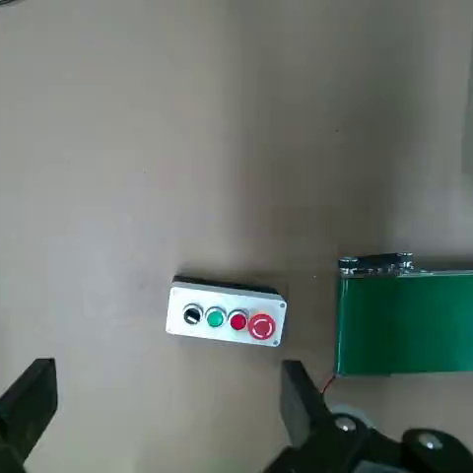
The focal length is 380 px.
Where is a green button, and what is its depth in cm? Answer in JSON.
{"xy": [215, 317], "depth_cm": 54.7}
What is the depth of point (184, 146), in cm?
58.4
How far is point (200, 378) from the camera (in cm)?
64.3
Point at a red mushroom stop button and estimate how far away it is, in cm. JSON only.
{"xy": [261, 327], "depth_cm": 53.9}
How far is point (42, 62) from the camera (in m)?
0.563
